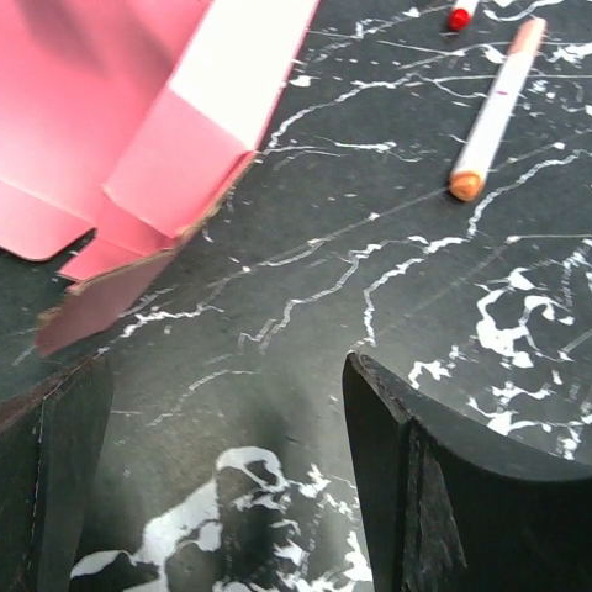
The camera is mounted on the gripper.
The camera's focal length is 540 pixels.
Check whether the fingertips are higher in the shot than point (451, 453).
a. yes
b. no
a
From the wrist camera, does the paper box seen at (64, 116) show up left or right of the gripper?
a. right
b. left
b
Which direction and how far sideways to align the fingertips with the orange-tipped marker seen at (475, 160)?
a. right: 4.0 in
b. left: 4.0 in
a
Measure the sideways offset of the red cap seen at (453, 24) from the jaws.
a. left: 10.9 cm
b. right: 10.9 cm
b
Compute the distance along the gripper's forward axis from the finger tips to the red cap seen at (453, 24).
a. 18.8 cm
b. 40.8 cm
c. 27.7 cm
a
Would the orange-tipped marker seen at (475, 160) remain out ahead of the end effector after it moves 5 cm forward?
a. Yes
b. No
a
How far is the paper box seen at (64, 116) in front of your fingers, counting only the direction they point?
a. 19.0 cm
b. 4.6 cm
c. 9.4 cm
c
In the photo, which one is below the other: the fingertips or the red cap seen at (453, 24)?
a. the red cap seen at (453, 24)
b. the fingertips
b
